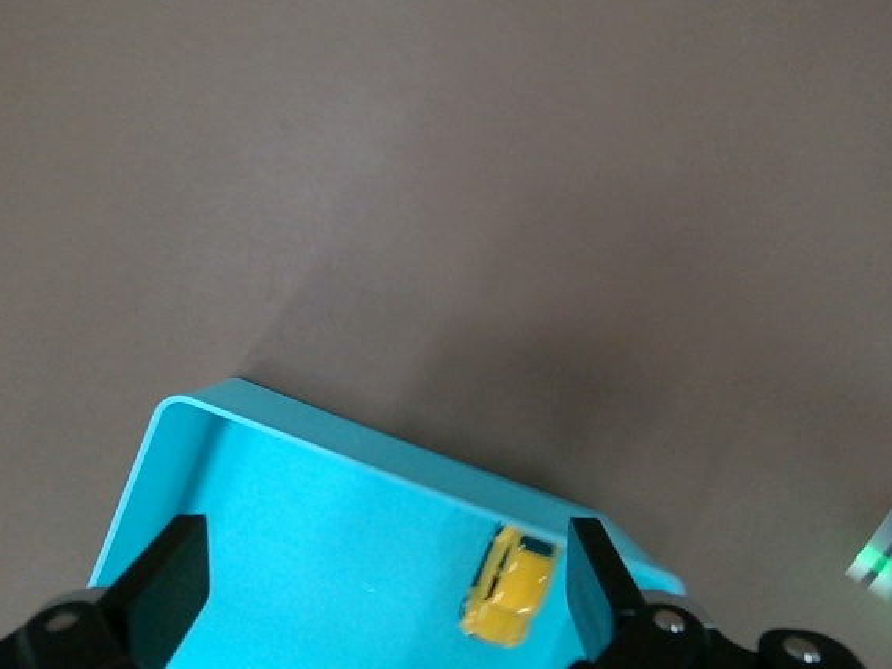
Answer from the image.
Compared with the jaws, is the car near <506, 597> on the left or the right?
Right

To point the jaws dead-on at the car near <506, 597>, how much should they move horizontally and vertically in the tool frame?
6.2 cm right, 15.8 cm down

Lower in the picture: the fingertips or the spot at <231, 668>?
The spot at <231, 668>

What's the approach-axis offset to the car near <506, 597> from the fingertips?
Around 22.7 cm

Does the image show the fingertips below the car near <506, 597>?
No

